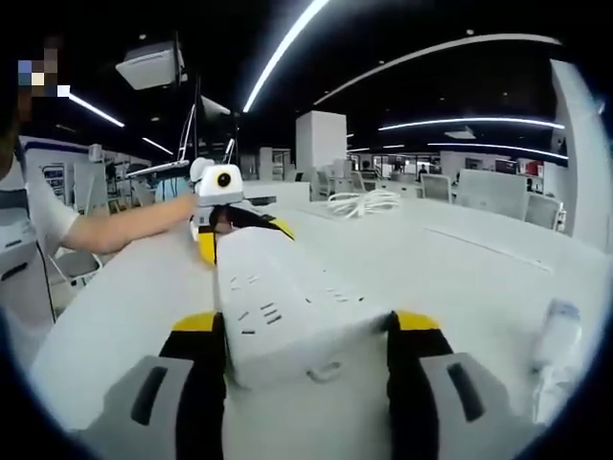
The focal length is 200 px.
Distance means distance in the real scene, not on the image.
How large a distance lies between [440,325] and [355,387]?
3.29 inches

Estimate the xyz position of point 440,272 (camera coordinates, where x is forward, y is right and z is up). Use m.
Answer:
(0.192, 0.156, -0.052)

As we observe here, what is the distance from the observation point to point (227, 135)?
1.60 meters

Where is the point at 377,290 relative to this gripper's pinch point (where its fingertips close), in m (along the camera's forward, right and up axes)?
(0.045, 0.056, -0.003)

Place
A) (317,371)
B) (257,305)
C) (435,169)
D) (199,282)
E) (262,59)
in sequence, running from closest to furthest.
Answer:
(317,371)
(257,305)
(199,282)
(262,59)
(435,169)

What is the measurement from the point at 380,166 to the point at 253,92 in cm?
370.7

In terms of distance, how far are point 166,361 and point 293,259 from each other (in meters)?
0.14

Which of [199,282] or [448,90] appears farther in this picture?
[448,90]

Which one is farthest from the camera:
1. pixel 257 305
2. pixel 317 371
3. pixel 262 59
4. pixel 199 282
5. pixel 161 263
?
pixel 262 59

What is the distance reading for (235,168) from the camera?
0.28 metres

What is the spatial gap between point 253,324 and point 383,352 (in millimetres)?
80

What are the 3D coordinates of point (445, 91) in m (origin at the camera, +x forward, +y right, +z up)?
(2.442, 2.643, 2.576)

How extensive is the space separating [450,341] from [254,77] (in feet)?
13.55

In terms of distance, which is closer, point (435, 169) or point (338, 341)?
point (338, 341)

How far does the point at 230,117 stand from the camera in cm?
166.9

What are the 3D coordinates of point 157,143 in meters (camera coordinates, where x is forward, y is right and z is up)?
(4.307, -4.285, 2.460)

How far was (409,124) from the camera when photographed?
13.132 feet

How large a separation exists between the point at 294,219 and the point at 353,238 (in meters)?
0.17

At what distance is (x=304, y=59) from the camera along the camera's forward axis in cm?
248.6

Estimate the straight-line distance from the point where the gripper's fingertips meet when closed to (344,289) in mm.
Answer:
20

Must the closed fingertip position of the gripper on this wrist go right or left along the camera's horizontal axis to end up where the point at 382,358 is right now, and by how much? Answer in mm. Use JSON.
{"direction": "right", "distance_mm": 35}

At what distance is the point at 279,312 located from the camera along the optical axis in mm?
109

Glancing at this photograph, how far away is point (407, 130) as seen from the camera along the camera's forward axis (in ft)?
14.42

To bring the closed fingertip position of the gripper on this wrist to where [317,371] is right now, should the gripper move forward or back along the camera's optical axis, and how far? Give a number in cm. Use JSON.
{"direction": "back", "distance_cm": 3.6}

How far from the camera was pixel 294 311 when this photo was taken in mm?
109

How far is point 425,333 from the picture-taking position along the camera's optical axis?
0.246 feet
